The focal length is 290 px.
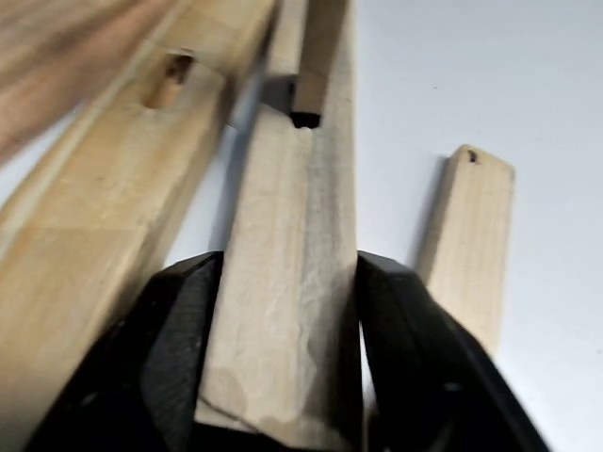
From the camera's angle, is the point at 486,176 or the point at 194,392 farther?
the point at 486,176

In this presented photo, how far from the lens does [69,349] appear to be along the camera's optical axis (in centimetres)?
6.5

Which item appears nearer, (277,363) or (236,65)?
(277,363)

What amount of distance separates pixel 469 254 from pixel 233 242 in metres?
0.084

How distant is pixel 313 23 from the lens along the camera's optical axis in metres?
0.083

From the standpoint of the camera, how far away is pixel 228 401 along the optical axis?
0.232 ft

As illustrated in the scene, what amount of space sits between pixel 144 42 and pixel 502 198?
0.157 m

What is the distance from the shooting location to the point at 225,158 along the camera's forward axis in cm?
12.7

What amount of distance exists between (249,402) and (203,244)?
5.9 cm

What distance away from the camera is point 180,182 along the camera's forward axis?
9.1 centimetres

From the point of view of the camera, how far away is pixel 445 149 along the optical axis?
139 millimetres

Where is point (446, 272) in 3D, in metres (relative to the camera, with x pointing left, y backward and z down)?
(-0.052, -0.099, 0.010)

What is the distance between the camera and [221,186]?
0.121 m

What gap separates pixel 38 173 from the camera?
0.271 feet

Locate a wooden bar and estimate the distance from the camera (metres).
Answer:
[293,217], 0.098 metres

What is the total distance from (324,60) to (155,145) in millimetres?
62

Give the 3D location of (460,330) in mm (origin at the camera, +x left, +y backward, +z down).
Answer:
(-35, -62, 19)

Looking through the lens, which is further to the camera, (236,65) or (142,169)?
(236,65)
